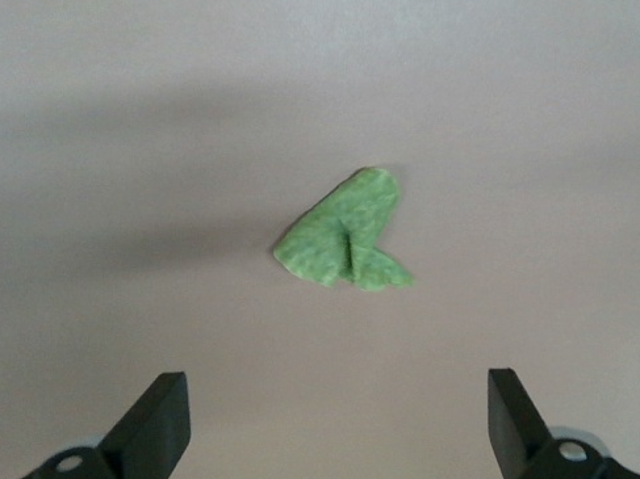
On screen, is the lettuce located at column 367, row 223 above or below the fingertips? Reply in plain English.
The lettuce located at column 367, row 223 appears above the fingertips in the picture.
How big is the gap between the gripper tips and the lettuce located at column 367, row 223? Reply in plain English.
The separation between the fingertips and the lettuce located at column 367, row 223 measures 25.8 cm.
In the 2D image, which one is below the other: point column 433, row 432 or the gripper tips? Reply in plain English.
Point column 433, row 432 appears below the gripper tips in the 2D image.
